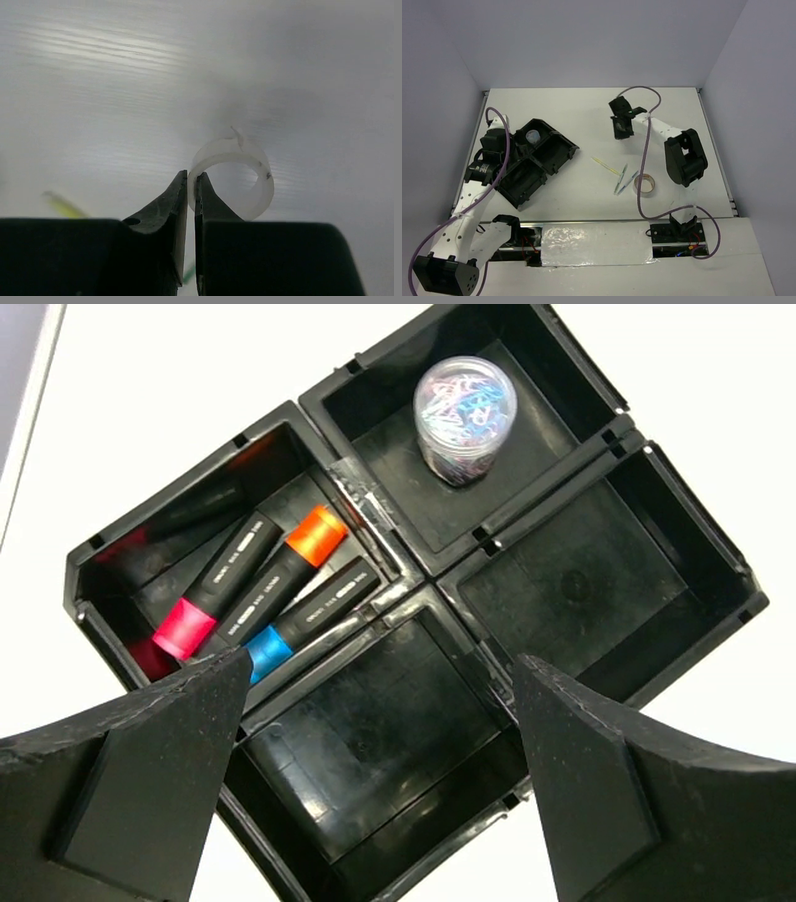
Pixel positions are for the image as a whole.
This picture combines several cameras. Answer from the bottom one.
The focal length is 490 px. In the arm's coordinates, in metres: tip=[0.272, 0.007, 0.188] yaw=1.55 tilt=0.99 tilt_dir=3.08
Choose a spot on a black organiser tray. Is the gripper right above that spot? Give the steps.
Black organiser tray: at (697, 541)
Spot straight below the gripper: (372, 660)
Offset right in the picture ~ 0.202 m
Offset up in the picture ~ 0.075 m
Picture right, in the arm's axes = (cos(yaw), sin(yaw)) = (cos(1.55), sin(1.55)) = (0.021, 1.000)
Picture up, in the arm's axes = (-sin(yaw), cos(yaw)) = (-1.000, 0.021)
Move = offset right * picture right + offset up * picture up = 0.202 * (0.021, 1.000) + 0.075 * (-1.000, 0.021) = (-0.071, 0.204) m
Goal = tip + move = (0.272, 0.007) + (-0.071, 0.204) = (0.201, 0.211) m
Distance to move = sqrt((-0.071)**2 + 0.204**2) = 0.216 m
Lined up (within 0.02 m)? 0.216 >= 0.02, so no
